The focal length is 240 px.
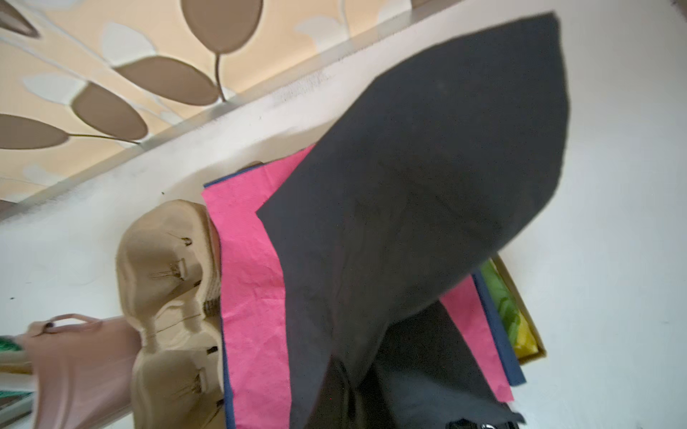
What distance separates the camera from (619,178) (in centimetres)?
20.0

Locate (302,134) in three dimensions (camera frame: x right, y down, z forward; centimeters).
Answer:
(-5.8, -8.1, 28.3)

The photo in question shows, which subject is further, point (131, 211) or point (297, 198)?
point (131, 211)

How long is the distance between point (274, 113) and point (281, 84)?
0.152ft

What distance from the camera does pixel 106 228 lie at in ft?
1.100

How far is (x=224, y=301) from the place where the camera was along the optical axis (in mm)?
198

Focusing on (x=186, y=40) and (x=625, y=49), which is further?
(x=186, y=40)

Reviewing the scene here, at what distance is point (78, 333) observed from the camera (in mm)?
202

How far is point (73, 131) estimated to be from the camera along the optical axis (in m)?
0.324

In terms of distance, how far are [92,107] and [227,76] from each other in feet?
0.554

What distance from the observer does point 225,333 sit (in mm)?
190

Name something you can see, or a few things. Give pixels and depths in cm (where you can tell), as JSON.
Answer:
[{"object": "pink napkins", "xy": [252, 278], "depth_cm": 20.1}, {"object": "black napkin", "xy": [428, 186]}]

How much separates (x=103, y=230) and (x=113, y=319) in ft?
0.563

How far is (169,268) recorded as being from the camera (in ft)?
0.843

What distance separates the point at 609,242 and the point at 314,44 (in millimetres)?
356

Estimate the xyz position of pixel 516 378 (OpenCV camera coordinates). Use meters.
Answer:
(0.096, 0.093, 0.140)

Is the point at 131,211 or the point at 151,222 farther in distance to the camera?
the point at 131,211

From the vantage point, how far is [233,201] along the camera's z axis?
0.220 m
